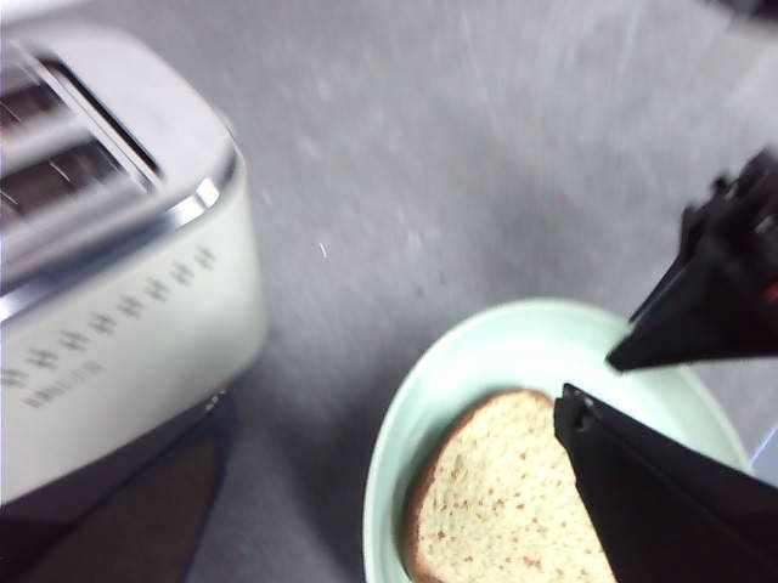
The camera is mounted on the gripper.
what in-plane offset gets the end effector aligned with the bread at (511, 511) in the wrist cam view 5.1 centimetres right and 11.0 centimetres down, roughly.
How distant is the toaster at (123, 329) from the gripper fingertips? The toaster at (123, 329) is 17.7 centimetres away.
Guess how far the bread at (511, 511) is from the lens. Depth: 25.2 centimetres.
